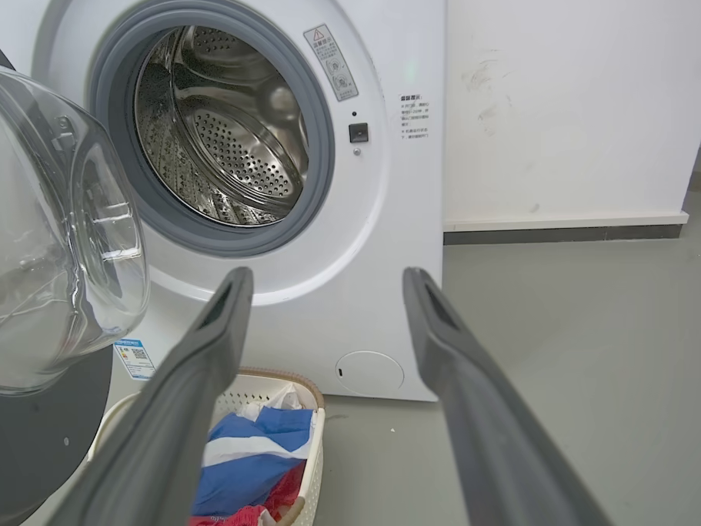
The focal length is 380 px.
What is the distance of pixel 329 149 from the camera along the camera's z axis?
46.7cm

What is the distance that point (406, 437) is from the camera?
2.108 feet

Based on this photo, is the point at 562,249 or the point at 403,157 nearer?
the point at 403,157

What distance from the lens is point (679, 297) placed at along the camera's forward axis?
0.859 m

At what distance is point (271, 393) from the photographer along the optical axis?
59.1 centimetres

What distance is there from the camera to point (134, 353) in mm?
704

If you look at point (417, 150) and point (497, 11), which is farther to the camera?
point (497, 11)

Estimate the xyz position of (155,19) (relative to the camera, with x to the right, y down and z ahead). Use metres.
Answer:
(-0.225, -0.281, 0.411)

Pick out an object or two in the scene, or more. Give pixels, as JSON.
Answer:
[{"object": "basket", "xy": [308, 415]}]

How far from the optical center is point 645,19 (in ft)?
2.676

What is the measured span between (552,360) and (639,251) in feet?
1.664

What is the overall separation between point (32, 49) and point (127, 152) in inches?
6.36

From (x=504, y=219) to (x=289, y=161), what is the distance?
0.622 m

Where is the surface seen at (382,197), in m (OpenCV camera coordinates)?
(0.037, -0.081, 0.474)

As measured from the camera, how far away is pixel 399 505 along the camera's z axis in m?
0.550

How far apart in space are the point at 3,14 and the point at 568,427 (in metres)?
0.975

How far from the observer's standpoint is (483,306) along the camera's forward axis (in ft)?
2.964

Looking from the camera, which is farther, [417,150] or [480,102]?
[480,102]
